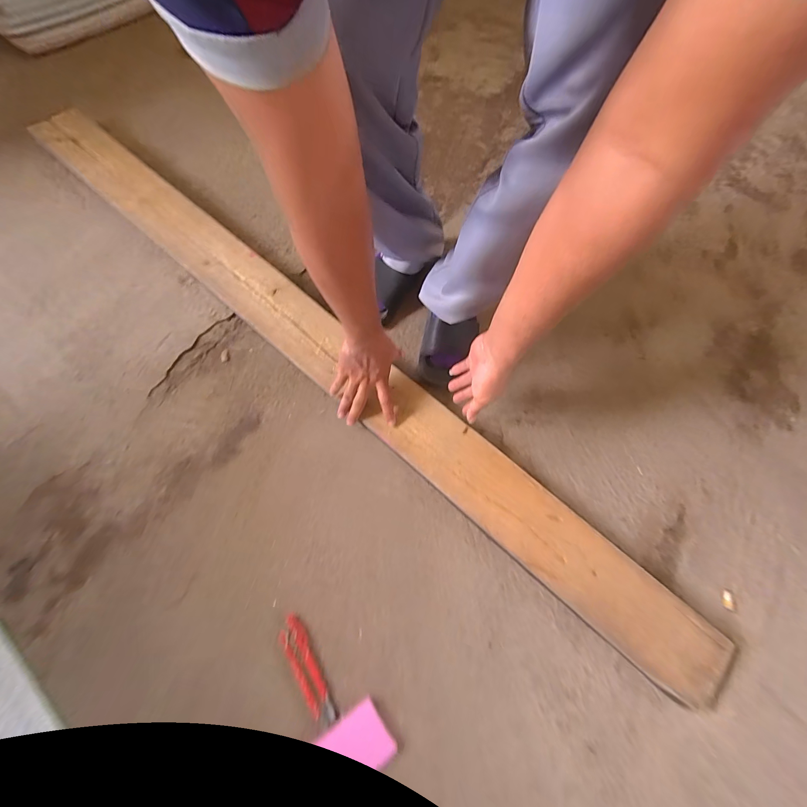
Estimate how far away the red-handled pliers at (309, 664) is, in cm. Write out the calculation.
Edge pixels: (287, 617), (329, 727)
Physical span parallel to the image plane ≈ 17.5 cm
Apparent span = √((329 − 287)² + (727 − 617)²) = 118 px
Focal length ≈ 340 px
Depth = focal length × physical span ÷ apparent span = 340 × 17.5 ÷ 118 = 50.4 cm
